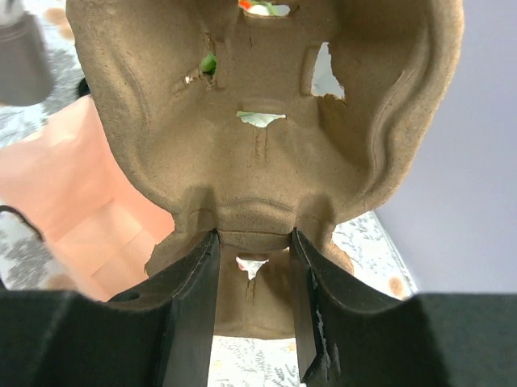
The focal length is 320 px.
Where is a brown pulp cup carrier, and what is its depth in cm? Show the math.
Pixel: (324, 164)
Opposite edges: (265, 17), (265, 338)
Span in pixels = 338 - 17 = 321 px
Real span ≈ 14.7 cm
Depth = focal length * real span / span in pixels = 320 * 14.7 / 321 = 14.7 cm
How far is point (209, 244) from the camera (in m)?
0.122
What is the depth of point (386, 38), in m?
0.096
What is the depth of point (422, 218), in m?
0.628
